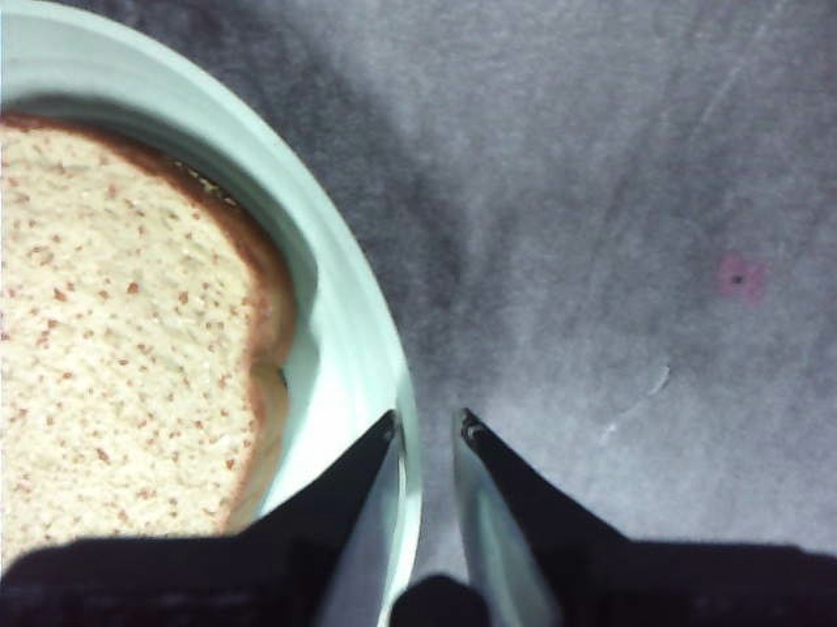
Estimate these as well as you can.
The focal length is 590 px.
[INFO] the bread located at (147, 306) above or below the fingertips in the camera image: above
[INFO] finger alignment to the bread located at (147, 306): 65 mm left, then 24 mm up
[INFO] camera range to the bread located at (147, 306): 137 mm
